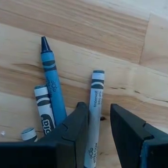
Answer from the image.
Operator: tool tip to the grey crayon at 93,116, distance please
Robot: Approx. 7 mm
